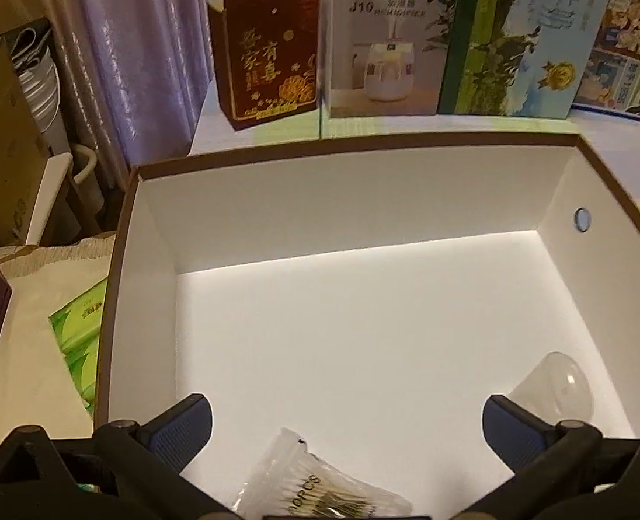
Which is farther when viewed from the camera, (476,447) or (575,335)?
(575,335)

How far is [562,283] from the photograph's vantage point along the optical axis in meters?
0.35

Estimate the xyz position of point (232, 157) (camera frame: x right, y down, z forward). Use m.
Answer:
(-0.059, -0.068, 0.280)

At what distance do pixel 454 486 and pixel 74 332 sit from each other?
51.6 centimetres

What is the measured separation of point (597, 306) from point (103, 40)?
1.49 metres

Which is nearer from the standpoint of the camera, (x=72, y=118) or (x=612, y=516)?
(x=612, y=516)

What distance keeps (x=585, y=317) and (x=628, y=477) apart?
31.2 cm

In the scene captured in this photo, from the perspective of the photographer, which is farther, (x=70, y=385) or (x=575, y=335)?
(x=70, y=385)

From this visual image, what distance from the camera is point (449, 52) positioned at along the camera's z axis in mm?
444

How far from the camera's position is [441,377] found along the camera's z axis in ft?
0.98

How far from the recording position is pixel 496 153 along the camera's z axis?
30.5cm

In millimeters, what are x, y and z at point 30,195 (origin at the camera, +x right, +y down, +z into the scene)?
(-734, -176, 915)

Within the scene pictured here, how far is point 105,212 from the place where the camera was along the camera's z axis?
1.47 meters

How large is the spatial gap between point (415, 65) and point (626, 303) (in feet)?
1.12

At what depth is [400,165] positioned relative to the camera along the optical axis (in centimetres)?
30.3

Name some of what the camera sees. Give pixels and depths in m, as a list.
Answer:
- white box (358, 197): 0.323 m

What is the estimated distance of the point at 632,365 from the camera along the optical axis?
0.853 ft

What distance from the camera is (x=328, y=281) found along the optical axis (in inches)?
13.87
